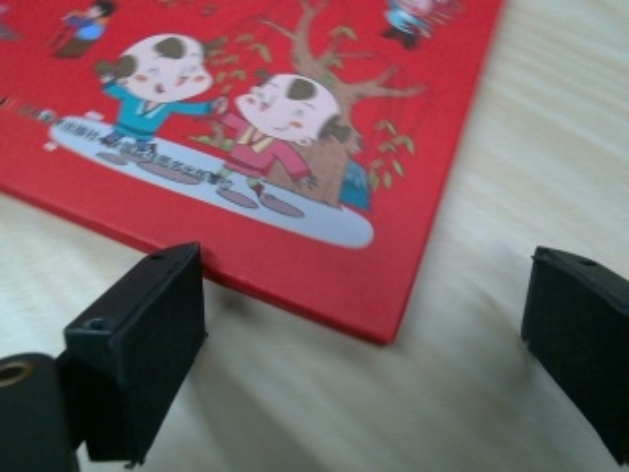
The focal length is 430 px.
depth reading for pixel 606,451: 9.2 cm
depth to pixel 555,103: 13.2 cm
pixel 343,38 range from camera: 12.3 cm
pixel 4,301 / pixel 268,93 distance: 8.3 cm
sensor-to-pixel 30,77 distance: 11.1 cm
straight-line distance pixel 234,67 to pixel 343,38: 3.3 cm
